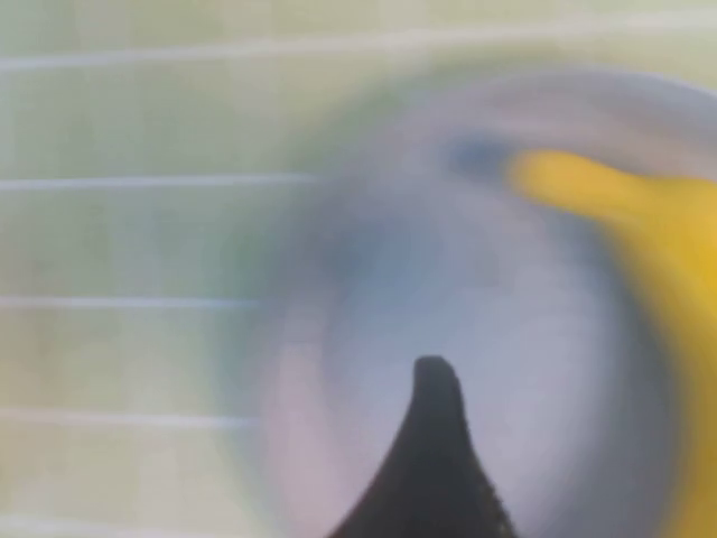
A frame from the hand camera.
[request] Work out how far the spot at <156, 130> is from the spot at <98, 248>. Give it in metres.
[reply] ~0.044 m
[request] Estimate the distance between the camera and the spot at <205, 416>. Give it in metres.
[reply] ~0.226 m
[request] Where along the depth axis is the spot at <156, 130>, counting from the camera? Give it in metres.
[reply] ~0.224 m
